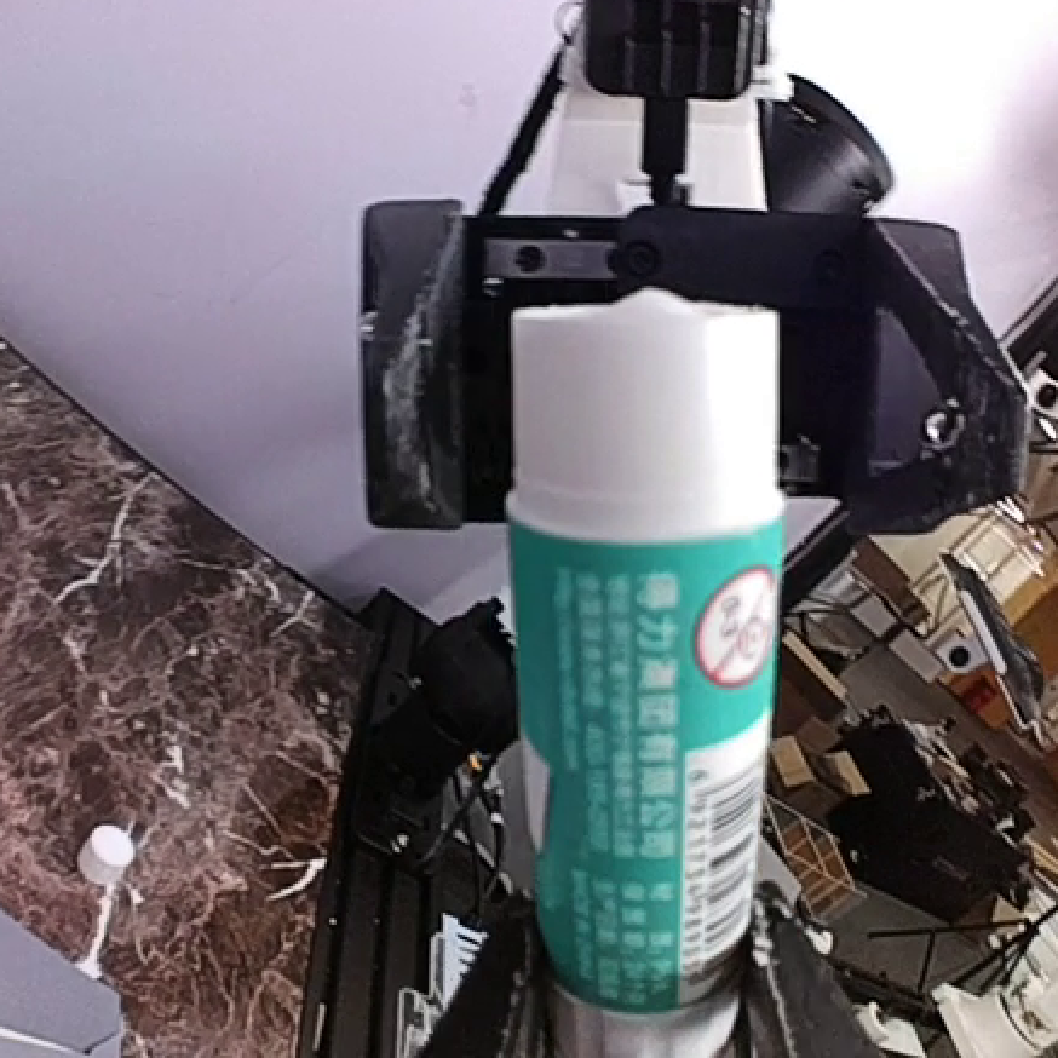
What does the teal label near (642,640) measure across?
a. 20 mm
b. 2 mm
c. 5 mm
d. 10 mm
a
